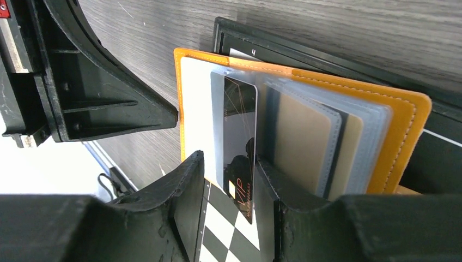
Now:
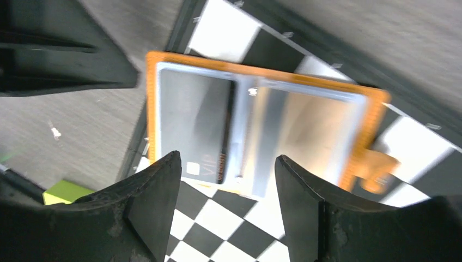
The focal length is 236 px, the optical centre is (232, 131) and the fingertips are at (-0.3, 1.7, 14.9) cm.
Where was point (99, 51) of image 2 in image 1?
[139, 103]
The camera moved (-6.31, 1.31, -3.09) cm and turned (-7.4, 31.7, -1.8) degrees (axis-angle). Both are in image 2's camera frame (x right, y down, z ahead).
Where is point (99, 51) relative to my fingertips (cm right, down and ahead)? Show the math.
Same point in image 1: (139, 103)
Lens distortion: small
Without the rotation = (139, 103) rotated by (7.4, -31.7, 1.8) degrees = (-90, 38)
Shift in x = -90 - 99 = -189 px
Pixels from centre = -90 - 232 = -322 px
Depth = (focal length * move right - pixels from centre * move ahead) / shift = (236 * (-6.31) - (-322) * (-3.09)) / (-189) = (-1489.16 - 994.98) / (-189) = -2484.14 / (-189) = 13.1 cm
Right of the camera = (x - centre x) * depth / focal length = (99 - 232) * 13.1 / 236 = -7.4 cm
Down from the camera = (y - centre y) * depth / focal length = (51 - 131) * 13.1 / 236 = -4.4 cm
Offset = (right, down, depth) - fingertips = (-7.4, -4.4, 13.1) - (-0.3, 1.7, 14.9) = (-7.1, -6.1, -1.8) cm
If I closed now, would that point be between the fingertips? no
